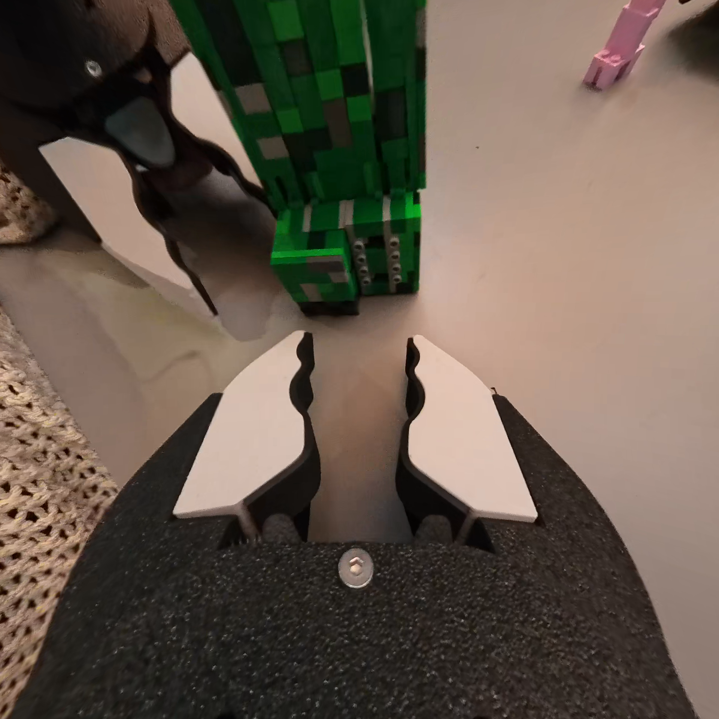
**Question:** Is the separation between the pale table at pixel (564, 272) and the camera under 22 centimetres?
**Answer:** yes

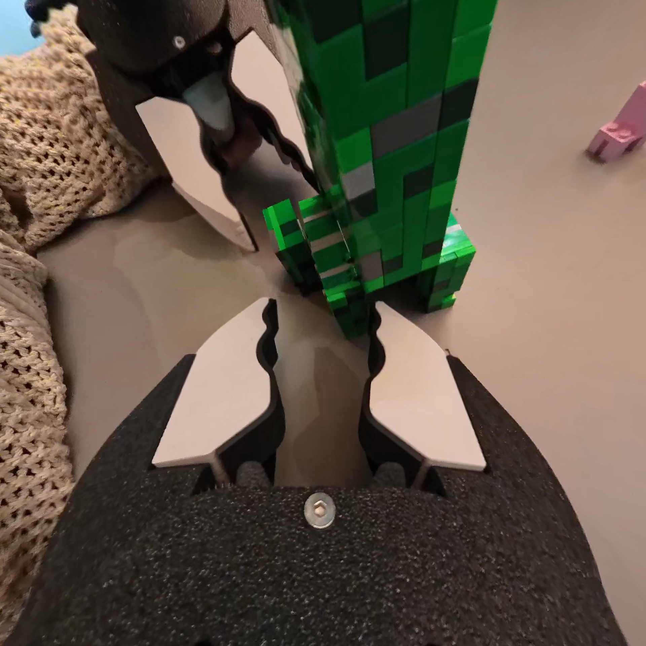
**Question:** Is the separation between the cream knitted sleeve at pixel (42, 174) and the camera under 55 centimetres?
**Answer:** yes

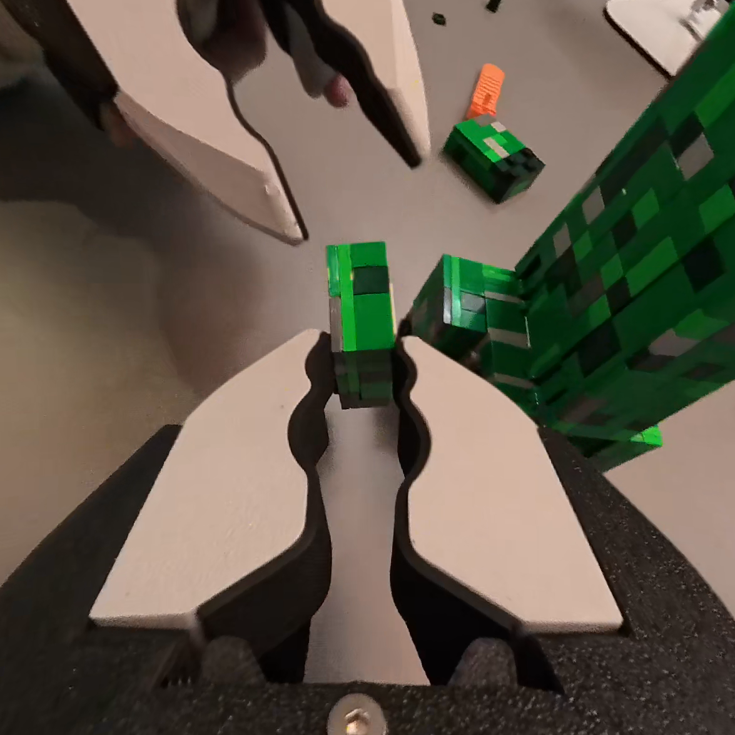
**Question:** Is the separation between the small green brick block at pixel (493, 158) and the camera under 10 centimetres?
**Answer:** no

